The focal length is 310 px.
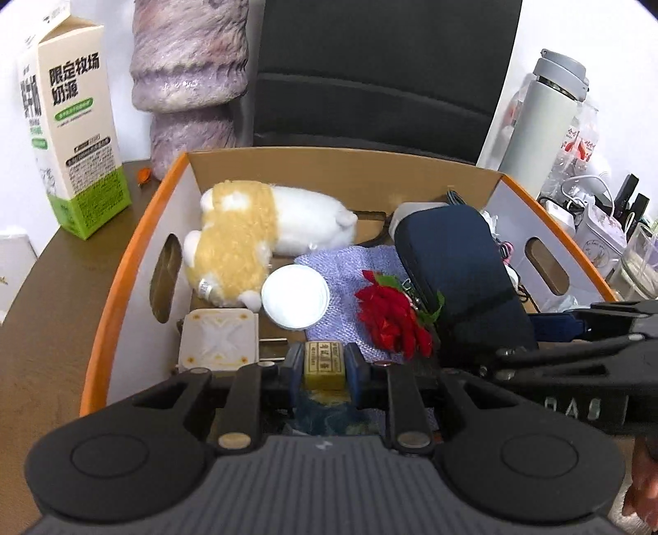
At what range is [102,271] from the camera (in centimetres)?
21.0

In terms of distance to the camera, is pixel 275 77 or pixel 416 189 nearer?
pixel 275 77

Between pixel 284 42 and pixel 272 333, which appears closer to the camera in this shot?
pixel 272 333

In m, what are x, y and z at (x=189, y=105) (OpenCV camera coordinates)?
(-0.129, -0.161, 0.238)

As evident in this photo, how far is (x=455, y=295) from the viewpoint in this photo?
161 mm

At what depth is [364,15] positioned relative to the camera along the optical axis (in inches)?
8.04

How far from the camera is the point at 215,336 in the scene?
0.148 meters

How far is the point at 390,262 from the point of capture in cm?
20.9

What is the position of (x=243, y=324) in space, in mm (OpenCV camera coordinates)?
(-43, 26, 157)

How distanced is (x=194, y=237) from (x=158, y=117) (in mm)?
186

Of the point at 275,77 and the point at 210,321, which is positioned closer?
the point at 210,321

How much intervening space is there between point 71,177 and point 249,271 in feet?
0.650

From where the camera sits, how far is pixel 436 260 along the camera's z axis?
0.170 meters

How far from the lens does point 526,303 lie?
0.781 ft

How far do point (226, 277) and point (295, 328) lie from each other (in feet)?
0.162

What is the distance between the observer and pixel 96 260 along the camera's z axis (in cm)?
21.8

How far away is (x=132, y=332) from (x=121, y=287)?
22 millimetres

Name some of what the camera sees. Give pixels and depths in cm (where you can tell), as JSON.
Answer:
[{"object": "small yellow block", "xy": [324, 363], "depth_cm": 12.7}, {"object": "milk carton", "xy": [74, 136]}, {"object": "orange-rimmed box", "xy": [123, 263], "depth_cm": 12.7}, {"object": "plush hamster", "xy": [246, 235], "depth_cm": 18.5}]
